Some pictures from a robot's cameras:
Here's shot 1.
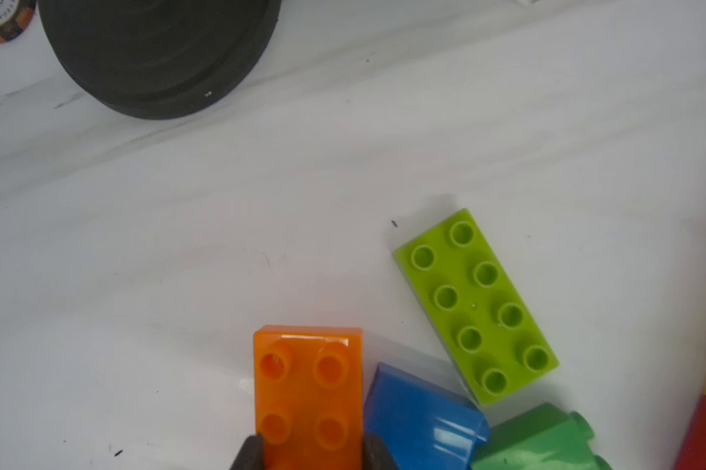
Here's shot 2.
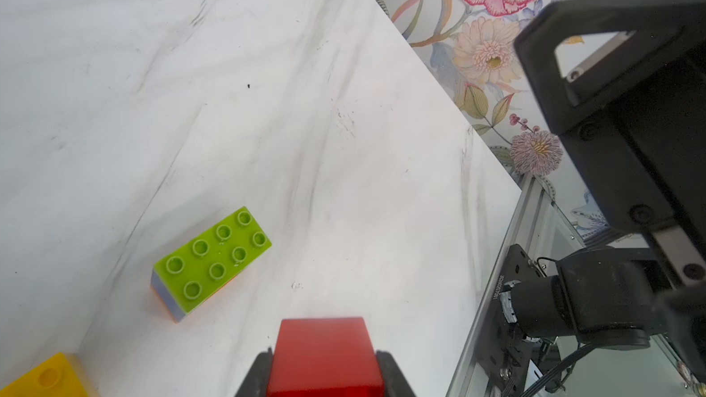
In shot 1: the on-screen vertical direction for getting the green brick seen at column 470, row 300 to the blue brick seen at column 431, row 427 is down
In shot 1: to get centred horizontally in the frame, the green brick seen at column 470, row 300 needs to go left.
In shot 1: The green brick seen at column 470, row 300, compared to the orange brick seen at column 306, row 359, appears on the right side in the image.
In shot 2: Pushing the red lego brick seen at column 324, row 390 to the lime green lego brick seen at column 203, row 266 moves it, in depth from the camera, farther
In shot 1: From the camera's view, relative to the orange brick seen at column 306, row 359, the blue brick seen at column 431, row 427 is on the right.
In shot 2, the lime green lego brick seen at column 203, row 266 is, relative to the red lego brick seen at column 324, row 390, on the left.
